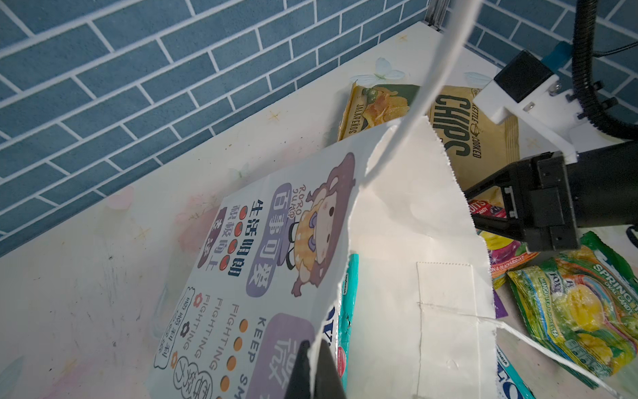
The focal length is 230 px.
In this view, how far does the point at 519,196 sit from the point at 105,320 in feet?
1.778

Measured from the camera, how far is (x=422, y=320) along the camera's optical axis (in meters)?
0.199

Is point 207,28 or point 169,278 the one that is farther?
point 207,28

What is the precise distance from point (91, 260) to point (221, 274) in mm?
371

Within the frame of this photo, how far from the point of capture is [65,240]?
1.291 feet

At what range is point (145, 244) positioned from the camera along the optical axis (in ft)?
1.248

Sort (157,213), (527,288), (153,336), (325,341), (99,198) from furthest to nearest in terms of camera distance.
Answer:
(99,198)
(157,213)
(153,336)
(527,288)
(325,341)

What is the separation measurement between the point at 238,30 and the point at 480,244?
0.461 m

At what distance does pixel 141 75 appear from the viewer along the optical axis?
1.203ft

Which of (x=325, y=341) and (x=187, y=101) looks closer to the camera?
(x=325, y=341)

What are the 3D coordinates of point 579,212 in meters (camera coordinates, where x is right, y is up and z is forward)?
(0.194, -0.009, 0.176)

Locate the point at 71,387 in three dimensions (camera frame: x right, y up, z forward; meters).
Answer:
(-0.347, -0.245, 0.286)

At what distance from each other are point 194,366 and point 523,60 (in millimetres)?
311

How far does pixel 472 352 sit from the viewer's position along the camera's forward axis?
0.180m

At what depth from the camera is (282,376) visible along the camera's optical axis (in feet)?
0.298

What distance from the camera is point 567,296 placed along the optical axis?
282 millimetres

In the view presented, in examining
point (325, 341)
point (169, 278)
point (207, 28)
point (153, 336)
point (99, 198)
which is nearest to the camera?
point (325, 341)

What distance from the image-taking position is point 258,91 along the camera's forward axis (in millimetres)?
507

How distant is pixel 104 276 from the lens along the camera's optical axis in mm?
358

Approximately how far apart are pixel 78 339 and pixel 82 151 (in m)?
0.284

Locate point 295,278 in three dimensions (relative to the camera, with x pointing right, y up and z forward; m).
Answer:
(-0.012, -0.038, 0.113)

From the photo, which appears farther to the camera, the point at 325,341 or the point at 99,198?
the point at 99,198

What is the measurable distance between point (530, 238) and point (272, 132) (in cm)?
42.8
